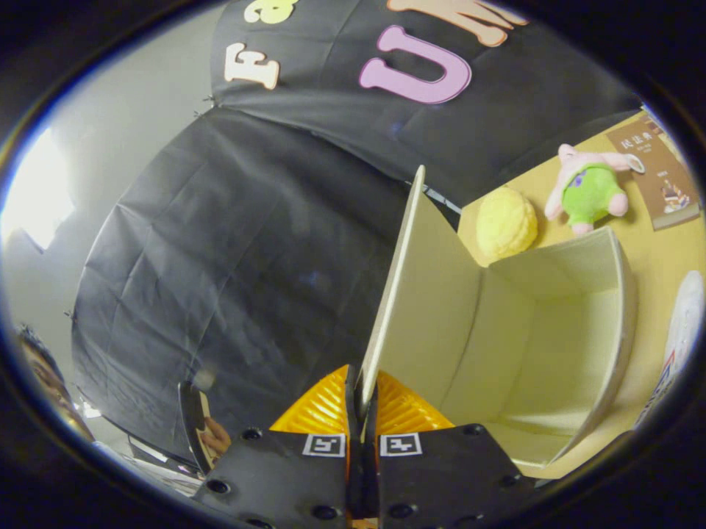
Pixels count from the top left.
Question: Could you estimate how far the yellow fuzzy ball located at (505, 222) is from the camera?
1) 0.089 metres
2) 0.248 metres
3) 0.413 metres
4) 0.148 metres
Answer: 3

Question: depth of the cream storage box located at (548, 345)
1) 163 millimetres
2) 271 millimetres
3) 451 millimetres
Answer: 2

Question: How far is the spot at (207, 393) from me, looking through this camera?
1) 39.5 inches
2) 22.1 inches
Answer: 2

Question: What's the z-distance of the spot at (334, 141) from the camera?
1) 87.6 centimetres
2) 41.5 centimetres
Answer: 1

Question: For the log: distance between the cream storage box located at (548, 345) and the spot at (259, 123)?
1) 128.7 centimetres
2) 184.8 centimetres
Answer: 1

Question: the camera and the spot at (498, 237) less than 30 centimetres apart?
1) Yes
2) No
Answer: 2

